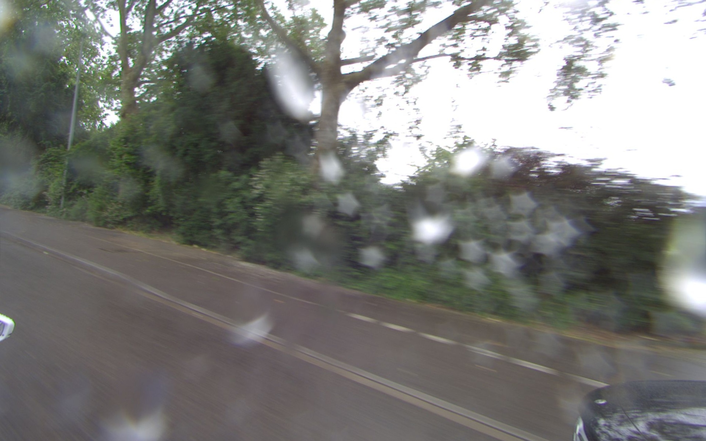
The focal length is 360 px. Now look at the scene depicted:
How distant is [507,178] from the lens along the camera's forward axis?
9314mm

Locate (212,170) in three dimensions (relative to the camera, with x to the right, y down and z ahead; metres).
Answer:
(-5.11, -2.08, 13.05)

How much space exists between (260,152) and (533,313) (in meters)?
9.05

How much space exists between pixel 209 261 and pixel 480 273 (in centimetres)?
734

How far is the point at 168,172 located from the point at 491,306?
13596mm

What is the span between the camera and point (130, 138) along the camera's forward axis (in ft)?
55.4

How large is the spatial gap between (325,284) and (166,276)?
366cm

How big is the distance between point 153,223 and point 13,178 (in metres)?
15.0

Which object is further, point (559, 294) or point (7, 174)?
point (7, 174)

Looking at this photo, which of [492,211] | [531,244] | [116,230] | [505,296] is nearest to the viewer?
[505,296]

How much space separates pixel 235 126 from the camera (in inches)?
445

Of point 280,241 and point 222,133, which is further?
point 222,133

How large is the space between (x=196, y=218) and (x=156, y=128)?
535 centimetres

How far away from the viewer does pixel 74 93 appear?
22.9 m

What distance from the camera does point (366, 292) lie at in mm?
8938

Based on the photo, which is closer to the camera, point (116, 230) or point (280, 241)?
point (280, 241)

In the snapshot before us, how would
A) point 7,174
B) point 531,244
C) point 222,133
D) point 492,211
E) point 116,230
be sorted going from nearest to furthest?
point 531,244 → point 492,211 → point 222,133 → point 116,230 → point 7,174

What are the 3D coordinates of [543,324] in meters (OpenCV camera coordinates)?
(3.83, 1.84, 7.36)

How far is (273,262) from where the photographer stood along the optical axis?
427 inches

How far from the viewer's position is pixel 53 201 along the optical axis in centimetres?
1881

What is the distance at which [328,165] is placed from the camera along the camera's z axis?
1091 cm

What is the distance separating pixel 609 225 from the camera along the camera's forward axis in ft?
26.1

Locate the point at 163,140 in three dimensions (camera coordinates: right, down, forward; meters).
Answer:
(-6.90, -3.12, 13.07)
